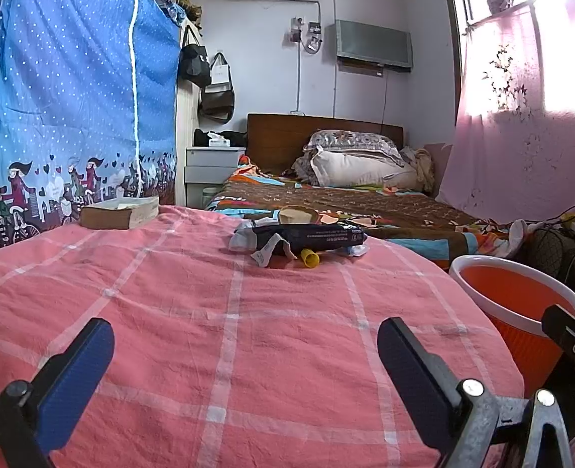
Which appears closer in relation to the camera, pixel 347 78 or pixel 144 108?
pixel 144 108

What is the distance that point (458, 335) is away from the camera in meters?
0.241

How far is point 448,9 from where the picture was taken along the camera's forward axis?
1589 millimetres

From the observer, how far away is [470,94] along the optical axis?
156.1 cm

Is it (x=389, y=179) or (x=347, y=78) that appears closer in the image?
(x=389, y=179)

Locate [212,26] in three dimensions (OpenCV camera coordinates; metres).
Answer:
(-0.625, -1.940, 2.356)

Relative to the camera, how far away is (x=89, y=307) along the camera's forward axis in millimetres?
192

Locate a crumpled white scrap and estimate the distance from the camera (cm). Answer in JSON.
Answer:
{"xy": [265, 250], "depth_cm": 31.8}

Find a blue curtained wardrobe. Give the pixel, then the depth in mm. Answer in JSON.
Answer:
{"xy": [66, 81], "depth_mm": 675}

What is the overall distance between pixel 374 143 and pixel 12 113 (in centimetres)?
220.5

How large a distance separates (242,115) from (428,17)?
1919 millimetres

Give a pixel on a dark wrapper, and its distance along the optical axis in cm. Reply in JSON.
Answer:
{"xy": [310, 236], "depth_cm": 33.3}

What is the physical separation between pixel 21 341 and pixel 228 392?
0.445 ft

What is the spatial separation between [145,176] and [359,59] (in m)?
2.150

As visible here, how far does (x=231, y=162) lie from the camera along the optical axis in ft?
7.409

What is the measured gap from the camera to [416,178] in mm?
2176

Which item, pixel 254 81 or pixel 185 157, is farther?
pixel 254 81

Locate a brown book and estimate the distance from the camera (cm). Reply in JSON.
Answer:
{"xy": [119, 214], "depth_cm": 39.2}

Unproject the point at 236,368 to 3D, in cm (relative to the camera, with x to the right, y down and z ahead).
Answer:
(-2.8, 7.9, 16.9)

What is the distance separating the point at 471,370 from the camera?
0.669ft

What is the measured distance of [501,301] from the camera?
48.7 cm
